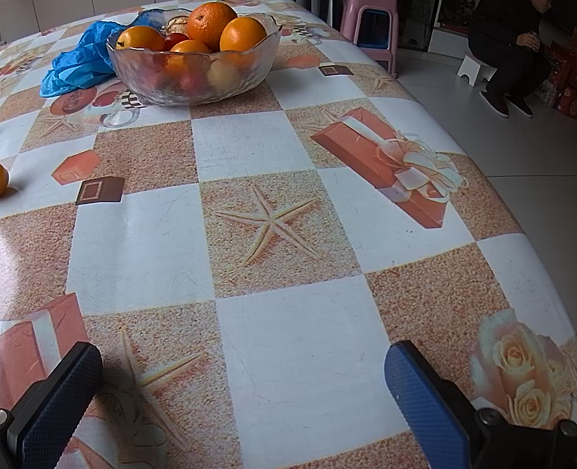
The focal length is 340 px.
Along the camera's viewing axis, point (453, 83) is 174 centimeters out.
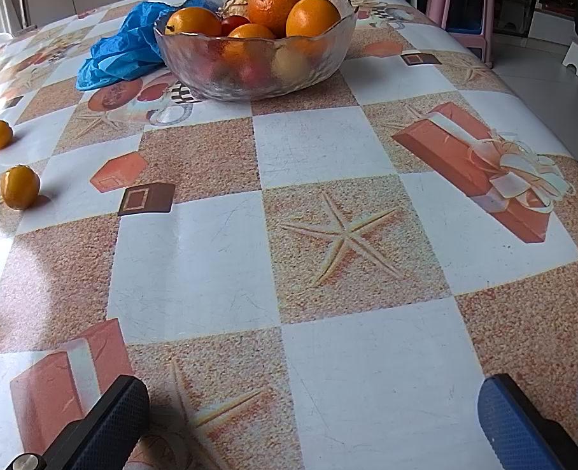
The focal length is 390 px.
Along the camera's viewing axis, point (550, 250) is 14 centimeters out.
